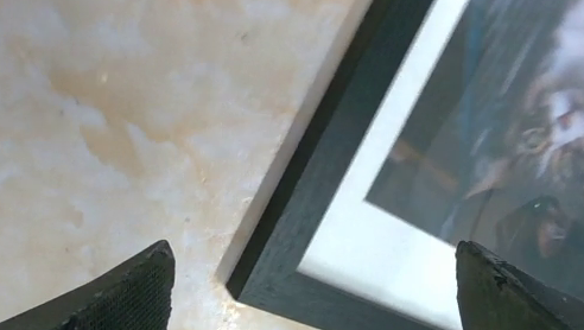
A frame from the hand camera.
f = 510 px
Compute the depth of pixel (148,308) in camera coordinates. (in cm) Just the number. 12.4
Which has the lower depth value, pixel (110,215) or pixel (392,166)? pixel (110,215)
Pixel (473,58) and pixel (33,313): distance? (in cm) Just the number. 23.6
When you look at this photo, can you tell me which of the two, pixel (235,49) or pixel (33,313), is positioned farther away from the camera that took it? pixel (235,49)
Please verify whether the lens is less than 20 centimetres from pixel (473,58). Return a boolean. False
